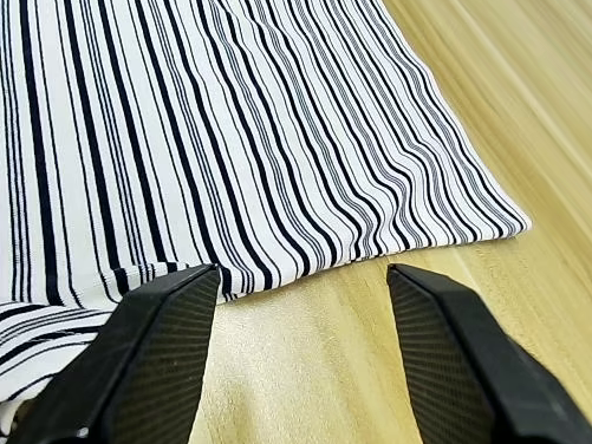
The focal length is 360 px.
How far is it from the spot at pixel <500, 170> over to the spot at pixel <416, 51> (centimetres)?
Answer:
12.7 cm.
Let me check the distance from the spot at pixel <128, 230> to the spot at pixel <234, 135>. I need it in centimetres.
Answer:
7.7 cm.
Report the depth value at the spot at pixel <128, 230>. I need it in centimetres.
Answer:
15.1 cm.
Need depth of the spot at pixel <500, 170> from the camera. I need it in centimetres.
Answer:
26.3 cm.
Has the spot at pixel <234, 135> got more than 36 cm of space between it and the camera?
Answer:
No.
